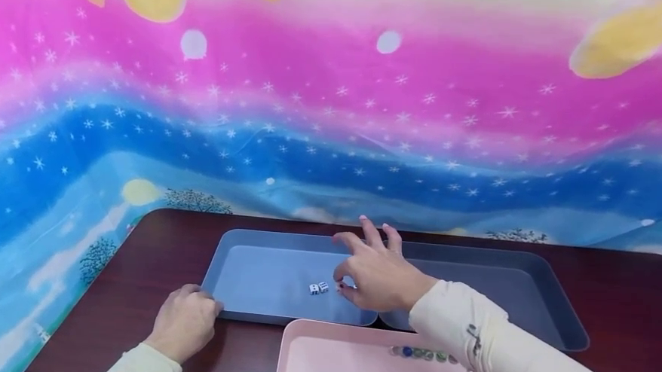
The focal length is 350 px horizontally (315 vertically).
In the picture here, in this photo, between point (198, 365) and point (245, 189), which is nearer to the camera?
point (198, 365)

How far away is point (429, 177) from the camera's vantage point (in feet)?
1.886

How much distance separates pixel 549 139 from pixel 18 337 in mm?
748

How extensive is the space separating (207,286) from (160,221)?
0.260 metres

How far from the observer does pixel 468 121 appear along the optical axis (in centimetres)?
50.6

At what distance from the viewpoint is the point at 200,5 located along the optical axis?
44.7 centimetres

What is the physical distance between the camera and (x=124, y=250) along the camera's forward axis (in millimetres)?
621

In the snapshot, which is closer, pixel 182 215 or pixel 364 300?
pixel 364 300

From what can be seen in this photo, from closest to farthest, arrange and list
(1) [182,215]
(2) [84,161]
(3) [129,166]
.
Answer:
(2) [84,161], (3) [129,166], (1) [182,215]

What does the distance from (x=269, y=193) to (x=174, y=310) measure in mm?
299

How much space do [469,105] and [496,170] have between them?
0.399 ft

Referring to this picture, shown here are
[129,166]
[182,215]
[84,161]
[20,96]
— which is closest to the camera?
[20,96]

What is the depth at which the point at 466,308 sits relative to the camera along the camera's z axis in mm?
328

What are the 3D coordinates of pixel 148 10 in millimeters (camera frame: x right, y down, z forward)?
(-217, -233, 415)

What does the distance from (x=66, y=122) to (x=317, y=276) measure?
482mm

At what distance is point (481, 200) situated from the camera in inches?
23.90

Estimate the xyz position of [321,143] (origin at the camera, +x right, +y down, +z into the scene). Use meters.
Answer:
(-0.016, -0.073, 0.558)

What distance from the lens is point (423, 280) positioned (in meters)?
0.383

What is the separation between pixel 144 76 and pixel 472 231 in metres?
0.623

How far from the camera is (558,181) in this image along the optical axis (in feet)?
1.987

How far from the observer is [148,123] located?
556 millimetres

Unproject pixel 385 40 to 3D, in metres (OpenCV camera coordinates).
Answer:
(0.061, -0.190, 0.452)

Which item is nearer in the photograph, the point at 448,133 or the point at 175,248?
the point at 448,133
